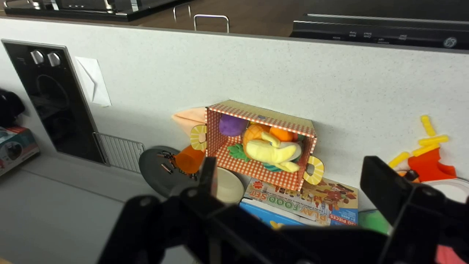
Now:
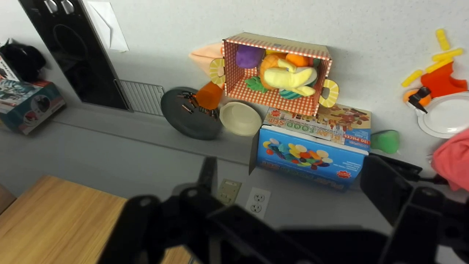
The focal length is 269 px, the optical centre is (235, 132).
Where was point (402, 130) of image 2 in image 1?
hidden
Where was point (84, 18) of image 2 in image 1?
[69, 72]
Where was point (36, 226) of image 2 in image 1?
out of view
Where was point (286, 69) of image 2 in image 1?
[269, 143]
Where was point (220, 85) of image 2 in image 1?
[202, 150]
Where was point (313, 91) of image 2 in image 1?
[297, 168]
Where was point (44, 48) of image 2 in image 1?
[24, 96]
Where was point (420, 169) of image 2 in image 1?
hidden
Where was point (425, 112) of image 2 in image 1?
hidden
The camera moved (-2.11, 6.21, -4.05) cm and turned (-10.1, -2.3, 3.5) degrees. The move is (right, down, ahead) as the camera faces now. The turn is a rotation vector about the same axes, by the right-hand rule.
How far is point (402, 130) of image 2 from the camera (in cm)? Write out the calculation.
In image 1: hidden, so can't triangulate
Depth by eye ≈ 78.7 cm
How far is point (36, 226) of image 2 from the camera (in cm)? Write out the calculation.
In image 1: out of view, so can't triangulate
Depth by eye ≈ 49.9 cm
